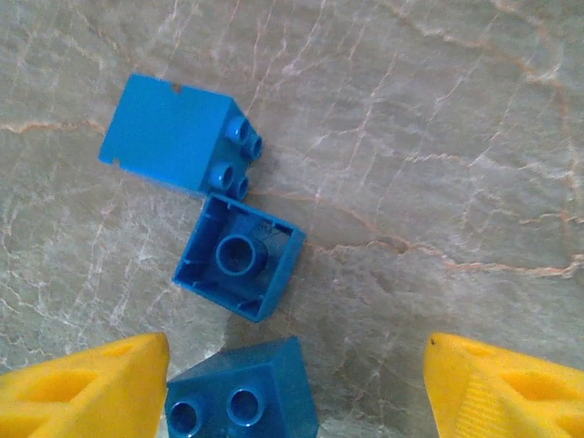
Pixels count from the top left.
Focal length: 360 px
Depth to the blue plastic brick at (248, 391), please. (Unit: centimetres) about 9.0 cm
What's the depth of the blue lego at (185, 137) in this frame, in centimetres? about 11.2 cm
I'm wondering how far the blue plastic brick at (248, 391) is from the blue lego at (185, 137). (Unit: centimetres) about 7.6 cm
